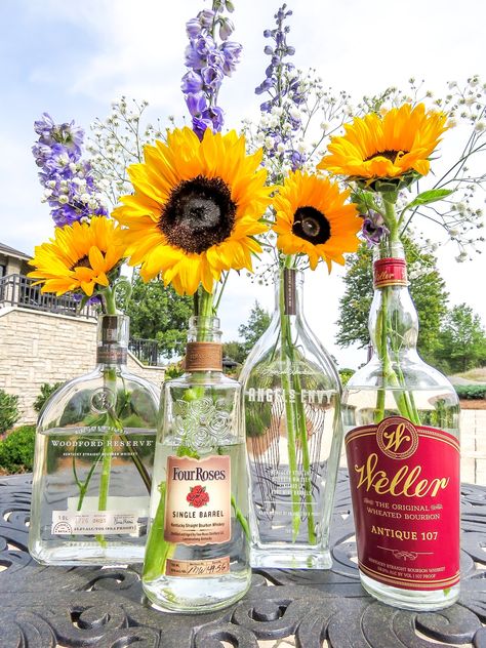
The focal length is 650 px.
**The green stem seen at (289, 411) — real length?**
around 26.3 cm

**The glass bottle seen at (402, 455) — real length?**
around 30.5 cm

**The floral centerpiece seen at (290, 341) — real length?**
around 52.2 cm

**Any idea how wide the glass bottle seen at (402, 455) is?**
around 9.0 cm

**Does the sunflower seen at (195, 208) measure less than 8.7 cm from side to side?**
no

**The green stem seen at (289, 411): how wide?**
around 0.8 cm

